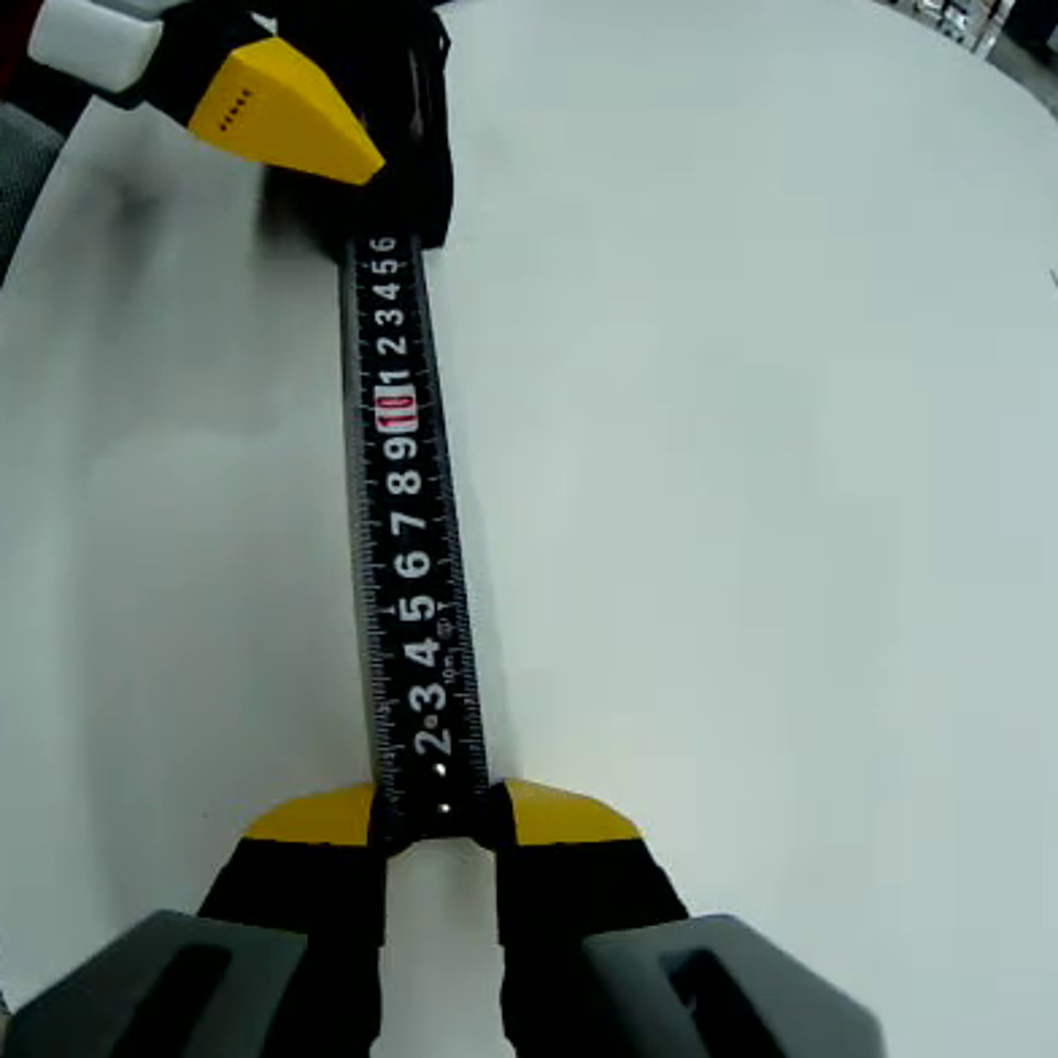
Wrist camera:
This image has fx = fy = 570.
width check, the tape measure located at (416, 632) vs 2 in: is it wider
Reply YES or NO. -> NO
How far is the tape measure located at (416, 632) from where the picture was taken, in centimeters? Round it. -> 12 cm
